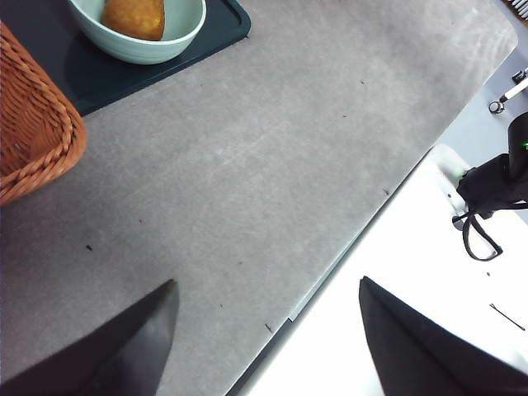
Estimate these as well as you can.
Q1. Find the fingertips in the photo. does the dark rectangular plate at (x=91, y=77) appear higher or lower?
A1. higher

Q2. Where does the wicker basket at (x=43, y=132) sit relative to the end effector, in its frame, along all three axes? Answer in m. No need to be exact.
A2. left by 0.16 m; up by 0.02 m; forward by 0.16 m

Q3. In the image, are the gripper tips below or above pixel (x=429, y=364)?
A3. above

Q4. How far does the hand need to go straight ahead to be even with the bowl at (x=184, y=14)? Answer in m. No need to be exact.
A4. 0.30 m

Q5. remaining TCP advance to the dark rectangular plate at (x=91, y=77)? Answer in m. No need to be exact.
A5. 0.25 m

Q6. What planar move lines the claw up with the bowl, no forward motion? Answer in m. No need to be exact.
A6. left by 0.09 m; up by 0.11 m

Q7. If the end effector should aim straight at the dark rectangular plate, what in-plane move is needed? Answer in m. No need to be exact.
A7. left by 0.16 m; up by 0.05 m

